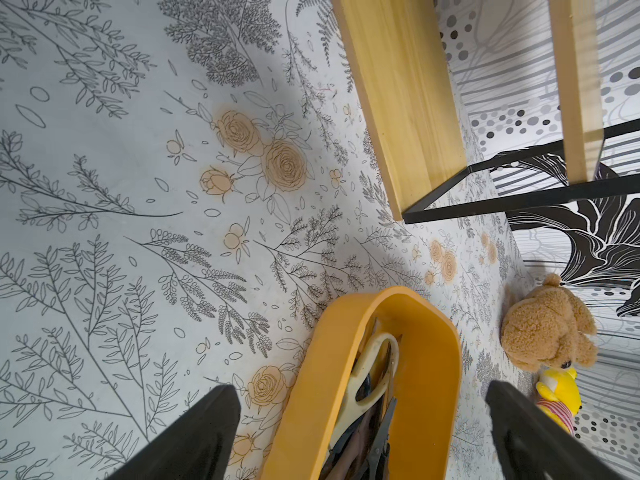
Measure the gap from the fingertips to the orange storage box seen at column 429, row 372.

23 cm

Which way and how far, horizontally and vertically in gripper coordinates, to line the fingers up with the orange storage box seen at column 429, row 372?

8 cm to the right / 16 cm down

